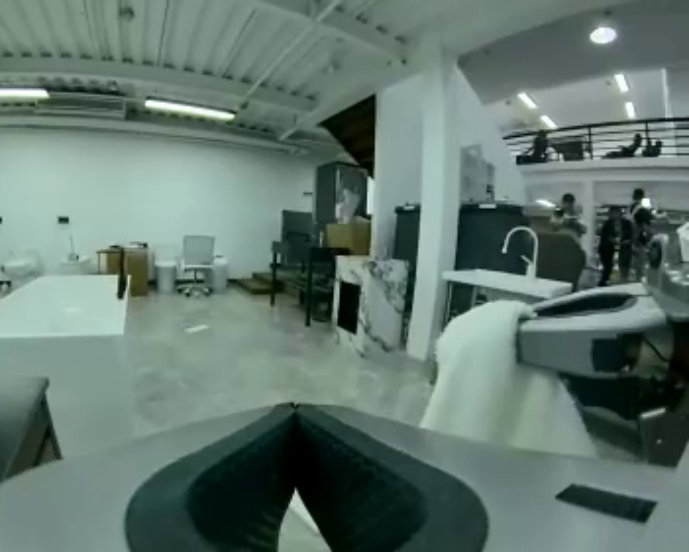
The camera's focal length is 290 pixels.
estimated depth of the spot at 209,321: 290.3 cm.
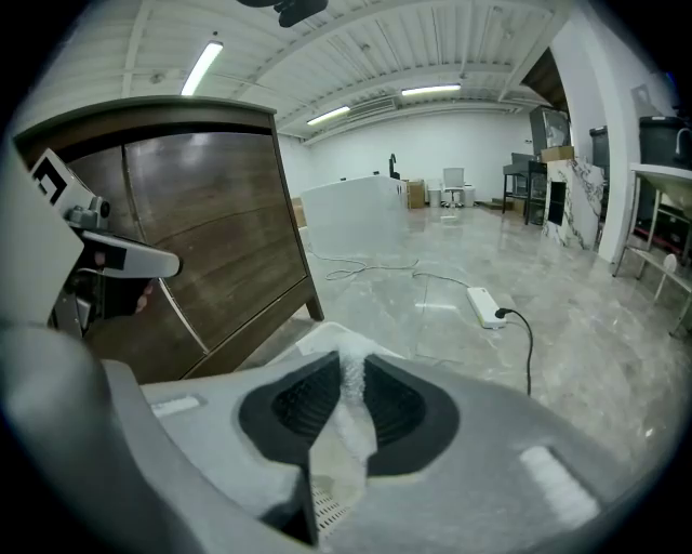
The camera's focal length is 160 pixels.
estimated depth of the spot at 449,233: 150.6 cm.
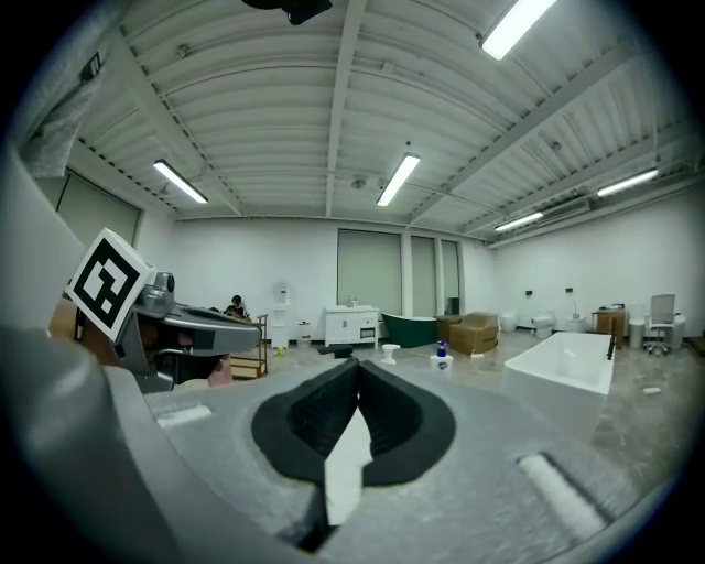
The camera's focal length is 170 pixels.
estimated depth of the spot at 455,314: 423.4 cm.
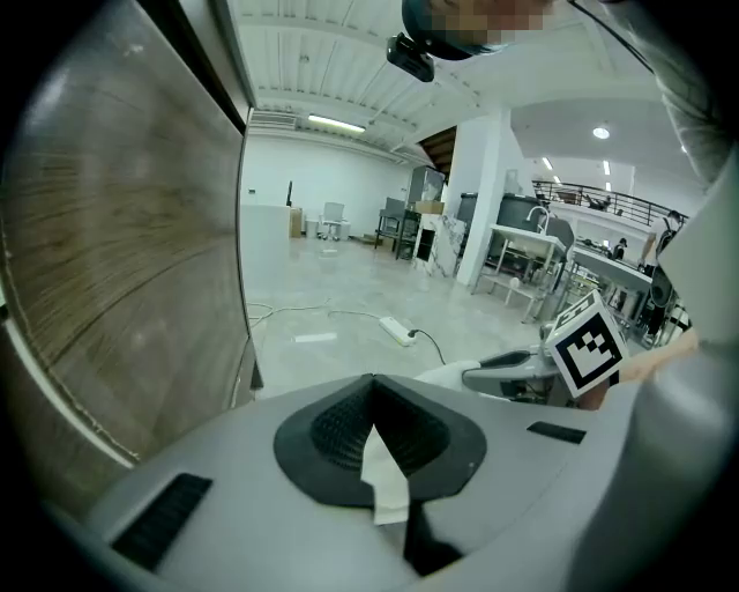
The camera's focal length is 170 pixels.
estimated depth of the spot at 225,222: 24.8 cm.
